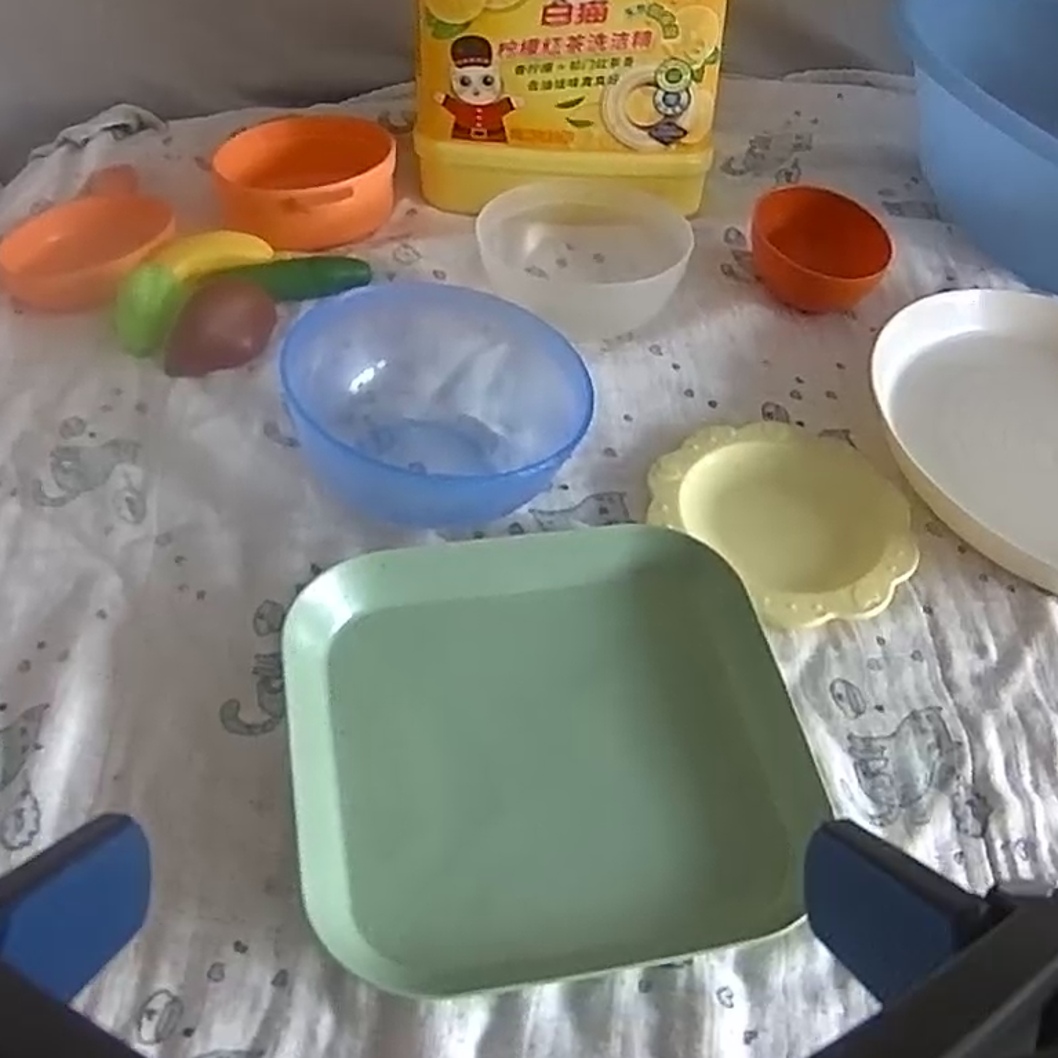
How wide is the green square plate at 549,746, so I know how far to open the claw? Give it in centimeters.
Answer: About 14.4 cm, judging by the image.
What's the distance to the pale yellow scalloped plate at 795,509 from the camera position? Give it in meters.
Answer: I'd estimate 0.356 m.
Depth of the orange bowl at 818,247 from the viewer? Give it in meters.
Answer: That's 0.445 m.
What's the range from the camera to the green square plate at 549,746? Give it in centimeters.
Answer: Roughly 29.1 cm from the viewpoint.
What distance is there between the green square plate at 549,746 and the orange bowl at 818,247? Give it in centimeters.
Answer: They're about 29.1 cm apart.
